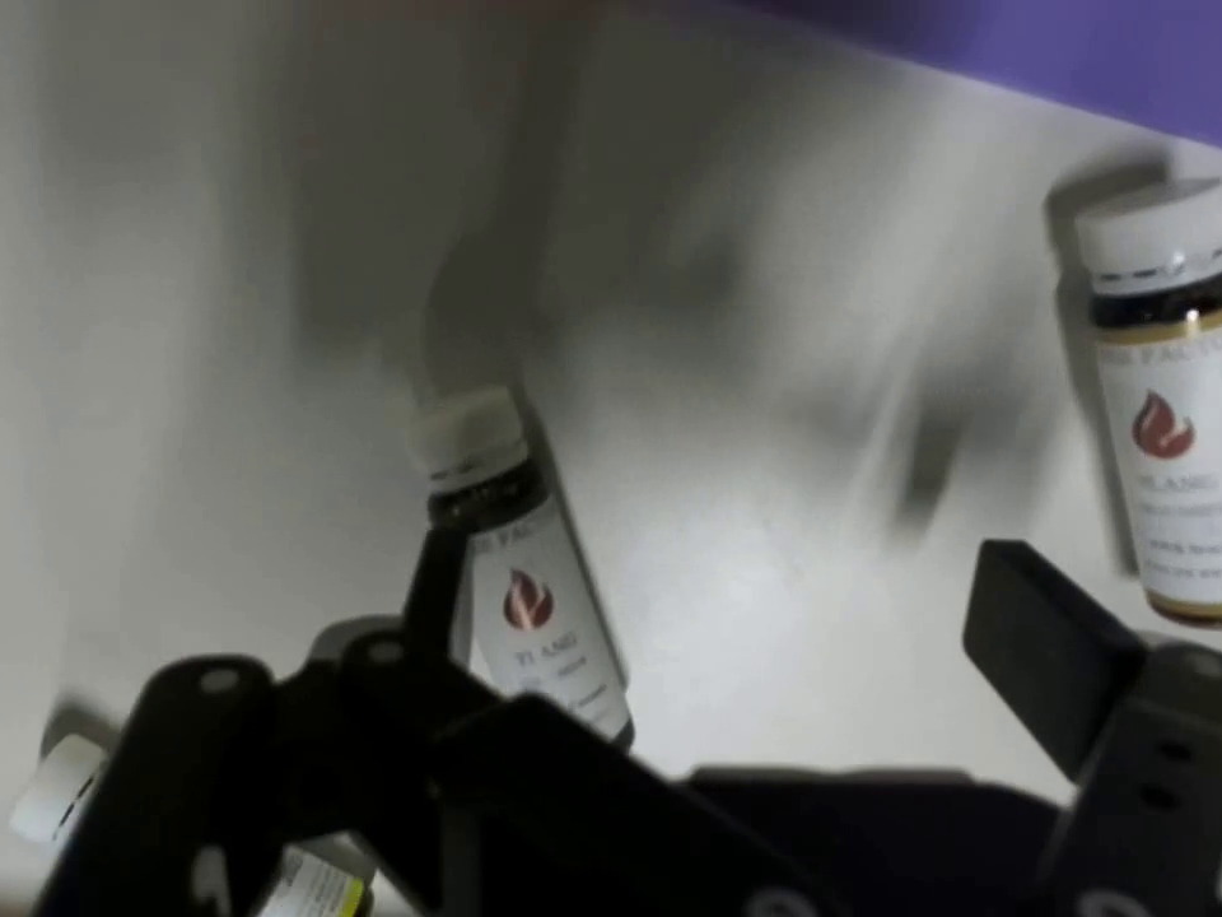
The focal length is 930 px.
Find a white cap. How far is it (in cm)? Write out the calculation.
Location: (1155, 233)
Endpoints: (1148, 187), (1167, 287)
Size in the image = √((1167 - 1148)² + (287 - 187)²) = 102 px
Real size ≈ 1.9 cm
Distance from the camera = focal length × real size / size in the image = 930 × 1.9 / 102 = 17.3 cm
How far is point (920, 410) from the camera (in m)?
0.184
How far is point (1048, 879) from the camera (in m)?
0.073
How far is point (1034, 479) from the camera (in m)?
0.187
